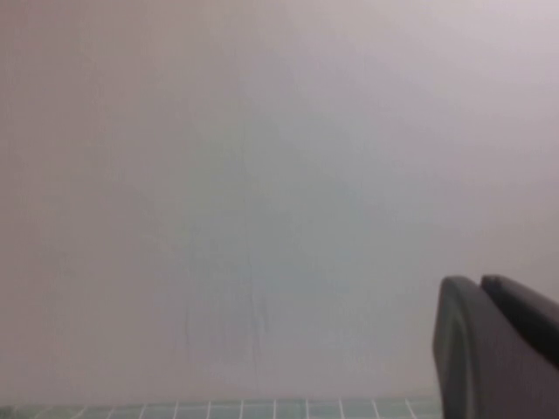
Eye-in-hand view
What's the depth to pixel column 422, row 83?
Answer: Close to 67.8 cm.
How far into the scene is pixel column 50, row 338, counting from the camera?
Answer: I'd estimate 78.6 cm.
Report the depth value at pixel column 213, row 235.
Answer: Approximately 73.8 cm.
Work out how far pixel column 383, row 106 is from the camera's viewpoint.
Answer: I'd estimate 68.6 cm.
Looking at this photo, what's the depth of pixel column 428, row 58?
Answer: I'd say 67.2 cm.
